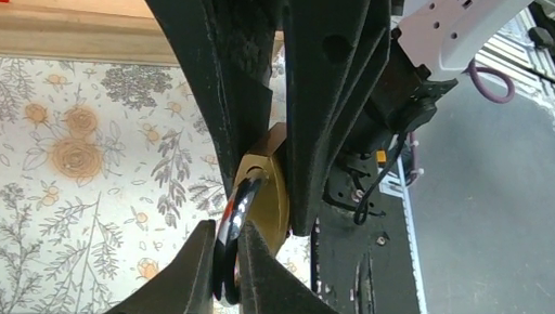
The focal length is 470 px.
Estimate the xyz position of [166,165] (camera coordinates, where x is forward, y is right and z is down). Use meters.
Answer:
(0.433, -0.106, 0.008)

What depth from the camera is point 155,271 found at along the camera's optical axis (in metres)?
0.373

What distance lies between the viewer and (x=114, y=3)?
0.506m

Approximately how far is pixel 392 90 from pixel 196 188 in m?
0.222

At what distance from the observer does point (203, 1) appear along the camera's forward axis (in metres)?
0.122

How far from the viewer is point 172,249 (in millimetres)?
391

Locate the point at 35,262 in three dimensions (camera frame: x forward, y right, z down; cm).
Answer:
(33.1, -18.1, 7.9)

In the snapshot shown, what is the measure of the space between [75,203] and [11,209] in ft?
0.159

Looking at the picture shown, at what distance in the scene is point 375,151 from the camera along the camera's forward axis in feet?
1.861

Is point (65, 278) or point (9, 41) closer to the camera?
point (65, 278)

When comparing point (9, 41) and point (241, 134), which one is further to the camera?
point (9, 41)

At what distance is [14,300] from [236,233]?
266mm

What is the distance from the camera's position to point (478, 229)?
602 mm

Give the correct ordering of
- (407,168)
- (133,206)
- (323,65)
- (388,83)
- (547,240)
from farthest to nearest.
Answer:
1. (547,240)
2. (407,168)
3. (388,83)
4. (133,206)
5. (323,65)

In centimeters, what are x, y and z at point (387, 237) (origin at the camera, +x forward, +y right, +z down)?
(51.3, 11.7, 8.8)

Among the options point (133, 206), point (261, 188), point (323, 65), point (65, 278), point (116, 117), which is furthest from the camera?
point (116, 117)

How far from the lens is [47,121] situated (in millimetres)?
397

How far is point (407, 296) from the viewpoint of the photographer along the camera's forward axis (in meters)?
0.484

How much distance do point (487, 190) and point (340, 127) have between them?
55.3 centimetres

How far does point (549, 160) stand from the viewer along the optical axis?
0.787 meters

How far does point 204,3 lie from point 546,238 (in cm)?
67.7

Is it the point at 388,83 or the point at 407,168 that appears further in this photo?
the point at 407,168

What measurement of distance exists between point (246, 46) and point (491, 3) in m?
0.324
